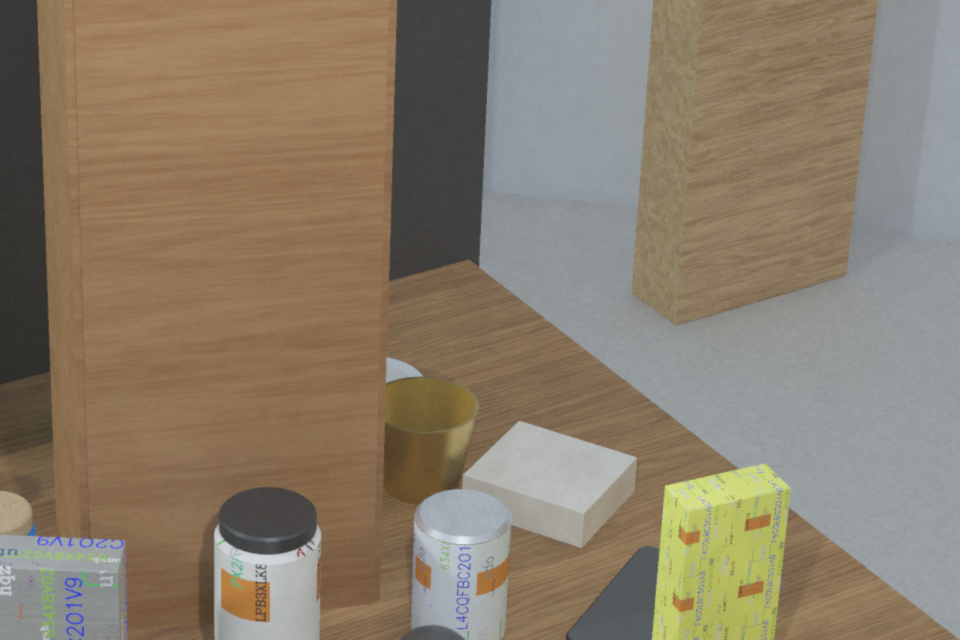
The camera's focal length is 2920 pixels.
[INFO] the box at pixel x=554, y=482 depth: 8 feet.
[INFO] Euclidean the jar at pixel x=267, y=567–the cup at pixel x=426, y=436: 1 foot.
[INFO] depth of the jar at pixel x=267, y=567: 7 feet.
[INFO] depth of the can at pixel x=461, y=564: 7 feet.
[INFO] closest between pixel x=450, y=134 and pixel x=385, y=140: Pixel x=385, y=140.
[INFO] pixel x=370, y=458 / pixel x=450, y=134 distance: 2 feet.
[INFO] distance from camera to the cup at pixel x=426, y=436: 8 feet.
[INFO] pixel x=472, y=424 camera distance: 8 feet.
